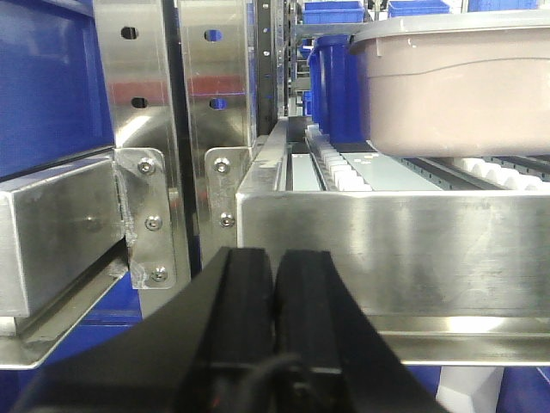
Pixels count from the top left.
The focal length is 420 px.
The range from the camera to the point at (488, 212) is 8.7in.
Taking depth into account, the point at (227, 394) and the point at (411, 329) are 8.2in apart.
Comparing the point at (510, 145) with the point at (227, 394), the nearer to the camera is the point at (227, 394).
